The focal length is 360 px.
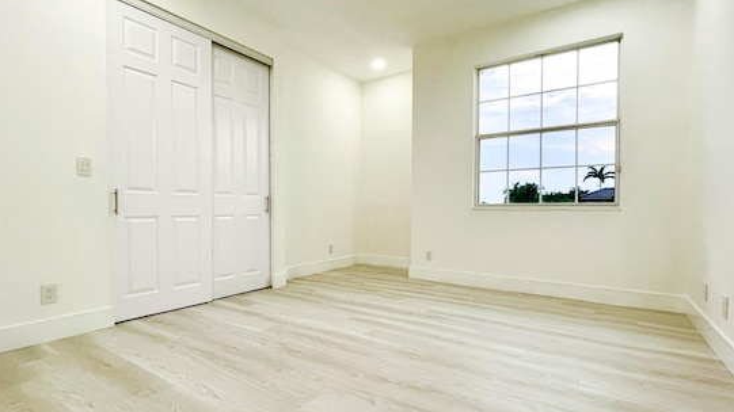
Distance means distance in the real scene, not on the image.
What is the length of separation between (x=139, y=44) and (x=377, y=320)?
9.11ft

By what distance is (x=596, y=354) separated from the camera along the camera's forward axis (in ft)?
6.77

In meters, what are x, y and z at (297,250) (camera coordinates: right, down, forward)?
(-0.86, 0.55, 4.45)

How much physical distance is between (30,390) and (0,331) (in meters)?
0.74

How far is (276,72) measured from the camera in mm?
3826

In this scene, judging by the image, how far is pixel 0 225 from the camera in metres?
2.06

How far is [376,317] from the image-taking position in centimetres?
273

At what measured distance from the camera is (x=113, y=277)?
2.55m

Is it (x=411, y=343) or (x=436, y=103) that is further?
(x=436, y=103)

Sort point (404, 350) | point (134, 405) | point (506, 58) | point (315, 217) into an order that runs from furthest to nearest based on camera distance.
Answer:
1. point (315, 217)
2. point (506, 58)
3. point (404, 350)
4. point (134, 405)

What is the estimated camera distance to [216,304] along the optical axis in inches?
123

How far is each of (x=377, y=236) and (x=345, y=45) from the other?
2.62 m

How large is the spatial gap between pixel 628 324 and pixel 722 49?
1.90 metres

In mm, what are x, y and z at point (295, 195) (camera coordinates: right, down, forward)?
(-885, -123, 4415)

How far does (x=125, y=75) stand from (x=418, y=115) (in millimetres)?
2908

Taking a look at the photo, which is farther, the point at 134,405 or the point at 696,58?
the point at 696,58

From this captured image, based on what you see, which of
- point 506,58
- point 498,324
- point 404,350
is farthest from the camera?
point 506,58

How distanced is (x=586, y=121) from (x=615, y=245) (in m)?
1.18

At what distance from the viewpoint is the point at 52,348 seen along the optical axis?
209 centimetres

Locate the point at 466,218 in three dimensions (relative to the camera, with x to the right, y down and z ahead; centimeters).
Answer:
(110, 15, 397)

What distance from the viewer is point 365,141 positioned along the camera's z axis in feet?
17.9

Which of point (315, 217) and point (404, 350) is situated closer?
point (404, 350)

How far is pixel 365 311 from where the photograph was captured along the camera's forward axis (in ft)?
9.56
